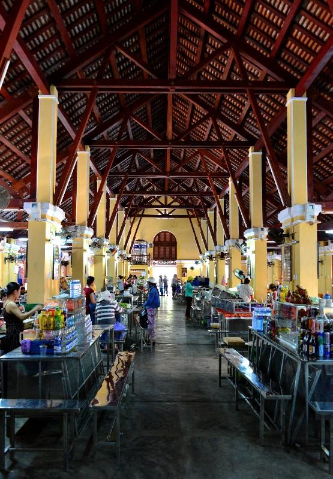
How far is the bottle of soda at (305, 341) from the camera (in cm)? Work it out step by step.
Edge pixels: (306, 331), (304, 355)
Actual size ≈ 26.7 cm
Size in pixels = √((306 − 304)² + (355 − 331)²) = 24 px
Focal length ≈ 400 px
Depth = focal length × actual size / size in pixels = 400 × 26.7 / 24 = 445.0 cm
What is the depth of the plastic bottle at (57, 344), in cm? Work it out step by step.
Edge pixels: (57, 336), (57, 354)
Actual size ≈ 20.3 cm
Size in pixels = 354 − 336 = 18 px
Depth = focal length × actual size / size in pixels = 400 × 20.3 / 18 = 451.1 cm
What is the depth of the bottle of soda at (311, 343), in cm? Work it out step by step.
Edge pixels: (312, 333), (311, 357)
Actual size ≈ 26.3 cm
Size in pixels = √((312 − 311)² + (357 − 333)²) = 24 px
Depth = focal length × actual size / size in pixels = 400 × 26.3 / 24 = 438.3 cm
